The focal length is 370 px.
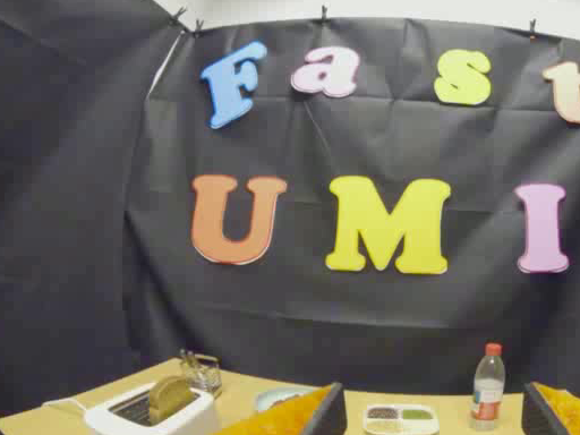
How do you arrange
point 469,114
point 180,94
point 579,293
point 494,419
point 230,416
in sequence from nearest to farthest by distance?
point 494,419
point 230,416
point 579,293
point 469,114
point 180,94

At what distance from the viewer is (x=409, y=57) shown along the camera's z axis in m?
1.08

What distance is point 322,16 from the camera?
1.22 m

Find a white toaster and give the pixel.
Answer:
(151,419)

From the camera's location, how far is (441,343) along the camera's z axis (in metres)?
0.93

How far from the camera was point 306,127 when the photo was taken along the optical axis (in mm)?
1158

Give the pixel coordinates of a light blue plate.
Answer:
(276,395)

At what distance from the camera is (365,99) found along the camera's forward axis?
1109 mm

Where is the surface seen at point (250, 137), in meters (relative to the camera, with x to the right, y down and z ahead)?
(-0.148, -0.299, 1.212)

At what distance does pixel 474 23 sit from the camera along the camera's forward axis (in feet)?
3.35

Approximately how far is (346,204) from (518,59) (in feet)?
2.69

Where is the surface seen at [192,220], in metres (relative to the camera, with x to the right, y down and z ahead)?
(-0.340, 0.008, 1.204)

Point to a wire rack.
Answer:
(202, 369)

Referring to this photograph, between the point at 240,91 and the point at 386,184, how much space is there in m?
0.68

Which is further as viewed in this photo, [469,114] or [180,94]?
[180,94]

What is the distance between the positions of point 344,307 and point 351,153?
1.729 feet

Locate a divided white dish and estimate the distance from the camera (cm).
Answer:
[400,421], 64.0 cm

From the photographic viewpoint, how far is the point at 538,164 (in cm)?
89.4

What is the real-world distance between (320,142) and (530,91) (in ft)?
2.34

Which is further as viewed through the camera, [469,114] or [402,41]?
[402,41]

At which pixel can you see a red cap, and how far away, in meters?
[494,350], 0.575 meters

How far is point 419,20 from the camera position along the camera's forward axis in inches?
42.81
